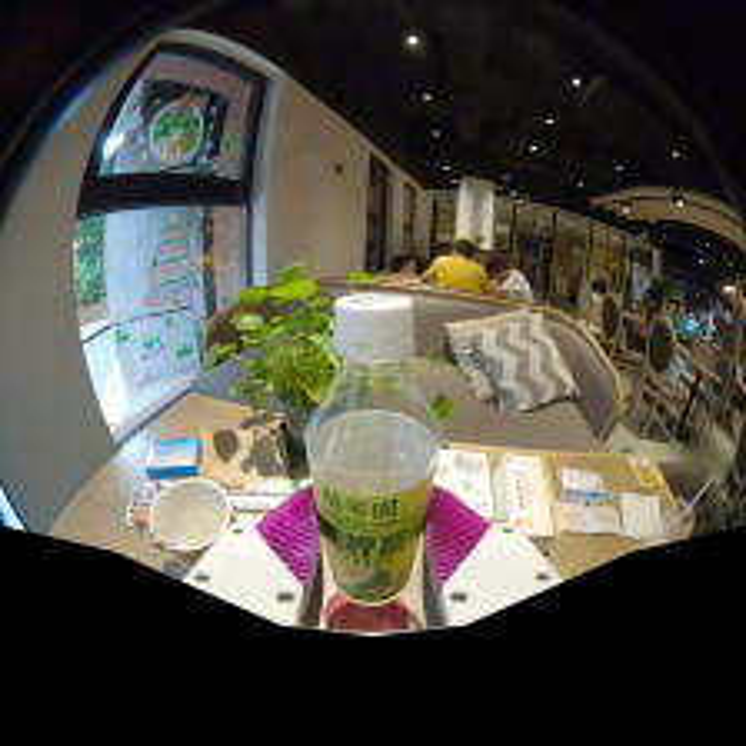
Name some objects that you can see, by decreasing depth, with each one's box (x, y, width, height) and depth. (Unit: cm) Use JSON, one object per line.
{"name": "wooden chair", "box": [599, 293, 44, 77], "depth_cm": 202.8}
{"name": "gray zigzag pillow", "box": [470, 313, 106, 100], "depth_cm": 105.9}
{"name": "gray sofa", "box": [193, 276, 430, 177], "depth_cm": 91.9}
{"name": "brown paper bag", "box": [200, 413, 90, 77], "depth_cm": 42.7}
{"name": "green potted plant", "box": [203, 260, 250, 196], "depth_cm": 37.5}
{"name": "blue and white box", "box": [556, 466, 50, 37], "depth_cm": 37.1}
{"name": "blue and white box", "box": [143, 440, 57, 40], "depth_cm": 36.7}
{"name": "white and orange box", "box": [493, 453, 67, 83], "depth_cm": 33.2}
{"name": "white paper cup", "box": [143, 480, 90, 73], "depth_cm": 22.0}

